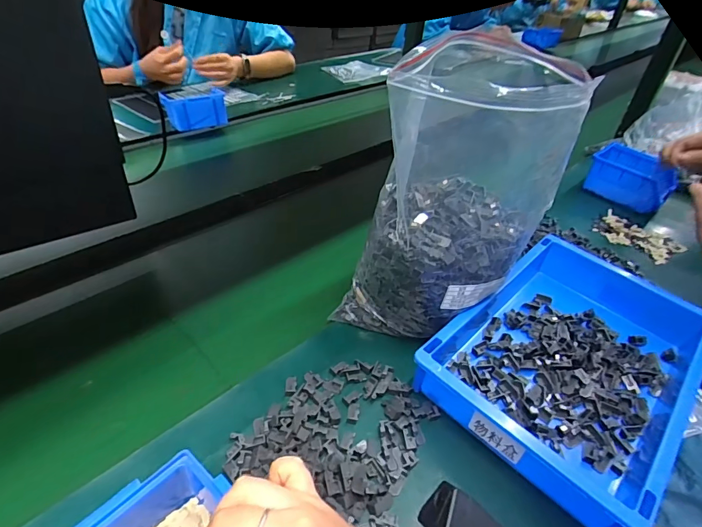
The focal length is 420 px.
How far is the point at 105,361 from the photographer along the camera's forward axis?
44.8cm

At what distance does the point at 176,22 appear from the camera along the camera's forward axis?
1.23 m

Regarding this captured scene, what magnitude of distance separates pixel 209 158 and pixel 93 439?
2.275 feet

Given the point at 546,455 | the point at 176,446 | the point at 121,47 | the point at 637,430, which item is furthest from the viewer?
the point at 121,47

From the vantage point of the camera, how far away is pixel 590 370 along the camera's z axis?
1.508 ft

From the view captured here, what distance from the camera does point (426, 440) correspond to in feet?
1.32

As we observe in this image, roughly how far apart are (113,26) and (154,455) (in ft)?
4.18

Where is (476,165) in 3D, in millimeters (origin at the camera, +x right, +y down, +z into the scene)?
(150, -117, 500)

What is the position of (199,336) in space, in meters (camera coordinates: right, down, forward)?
(-0.175, 0.084, 0.484)

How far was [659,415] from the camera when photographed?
16.61 inches

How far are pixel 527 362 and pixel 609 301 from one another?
0.18m

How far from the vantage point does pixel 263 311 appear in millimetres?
517

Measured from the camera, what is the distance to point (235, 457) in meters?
0.37

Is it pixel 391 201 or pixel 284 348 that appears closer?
pixel 391 201

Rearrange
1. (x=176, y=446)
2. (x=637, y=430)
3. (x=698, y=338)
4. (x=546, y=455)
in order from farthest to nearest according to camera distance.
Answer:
(x=698, y=338) > (x=637, y=430) > (x=176, y=446) > (x=546, y=455)

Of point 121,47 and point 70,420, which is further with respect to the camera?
point 121,47

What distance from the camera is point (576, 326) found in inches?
20.29

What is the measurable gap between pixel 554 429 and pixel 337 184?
0.58 m

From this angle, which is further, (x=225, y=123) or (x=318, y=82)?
(x=318, y=82)

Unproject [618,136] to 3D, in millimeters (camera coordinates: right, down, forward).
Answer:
(648, -307, 1009)

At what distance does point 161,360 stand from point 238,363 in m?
0.09

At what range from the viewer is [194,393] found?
0.43m

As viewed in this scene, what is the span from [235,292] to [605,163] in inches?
28.24
